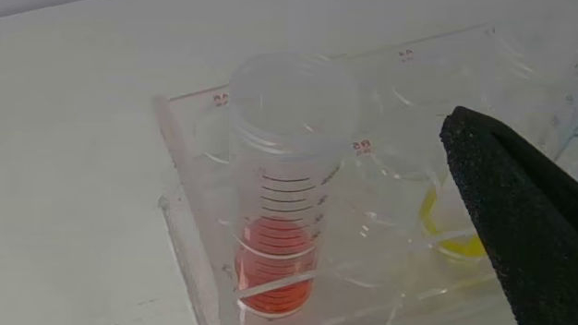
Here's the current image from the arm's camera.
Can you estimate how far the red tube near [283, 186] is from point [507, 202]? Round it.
About 6 cm, straight-line.

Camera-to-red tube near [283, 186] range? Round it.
It's 16 cm away.

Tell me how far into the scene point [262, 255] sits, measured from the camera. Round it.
18 cm or so.

